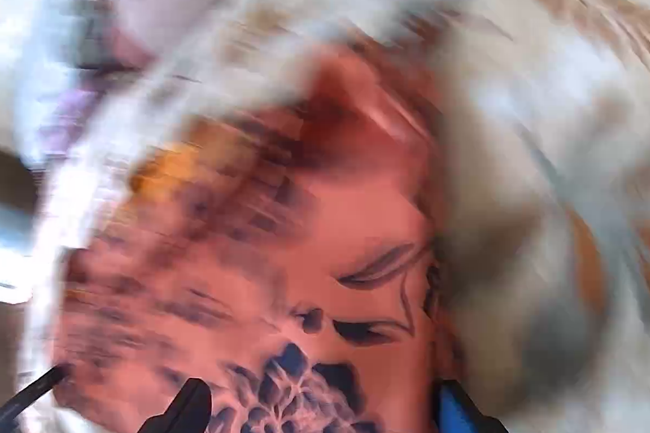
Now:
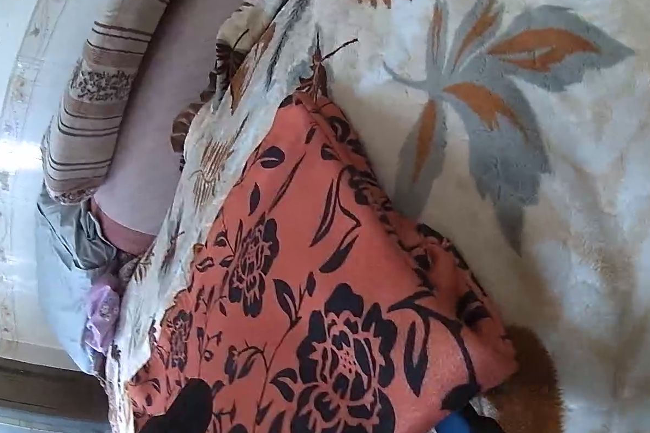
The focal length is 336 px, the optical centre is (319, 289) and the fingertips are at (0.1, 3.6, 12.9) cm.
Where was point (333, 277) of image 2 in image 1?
[345, 348]
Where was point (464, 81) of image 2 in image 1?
[590, 221]
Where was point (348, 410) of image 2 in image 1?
out of view
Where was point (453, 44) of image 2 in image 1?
[611, 170]
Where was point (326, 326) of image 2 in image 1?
[305, 375]
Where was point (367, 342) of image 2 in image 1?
out of view
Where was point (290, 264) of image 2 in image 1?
[300, 268]
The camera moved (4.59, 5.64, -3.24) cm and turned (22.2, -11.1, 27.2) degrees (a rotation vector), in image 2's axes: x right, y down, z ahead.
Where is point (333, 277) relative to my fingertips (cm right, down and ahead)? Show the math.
Same point in image 1: (345, 348)
Lens distortion: small
With the camera's turn undone = (345, 348) rotated by (-22.2, 11.1, -27.2) degrees = (484, 460)
Parallax in y = 460 - 277 = 183 px
Pixels from centre = 460 - 289 = 171 px
Depth = (focal length × move down - pixels from centre × move ahead) / parallax = (336 × 5.64 - 171 × (-3.24)) / 183 = (1895.04 - (-554.04)) / 183 = 2449.08 / 183 = 13.4 cm
Right of the camera = (x - centre x) × depth / focal length = (333 - 319) × 13.4 / 336 = 0.6 cm
Down from the camera = (y - centre y) × depth / focal length = (277 - 289) × 13.4 / 336 = -0.5 cm
Offset = (right, down, depth) - fingertips = (0.6, -0.5, 13.4) - (0.1, 3.6, 12.9) = (0.5, -4.1, 0.5) cm
Between the fingers? no
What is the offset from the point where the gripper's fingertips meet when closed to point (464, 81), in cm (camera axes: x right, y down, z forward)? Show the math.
Same point in image 1: (590, 221)
Lens distortion: too large to triangulate
Estimated depth ≈ 12.8 cm
Right of the camera ≈ 7.0 cm
Down from the camera ≈ -10.0 cm
Offset = (right, down, depth) - fingertips = (7.0, -10.0, 12.8) - (0.1, 3.6, 12.9) = (6.9, -13.6, -0.1) cm
Between the fingers? no
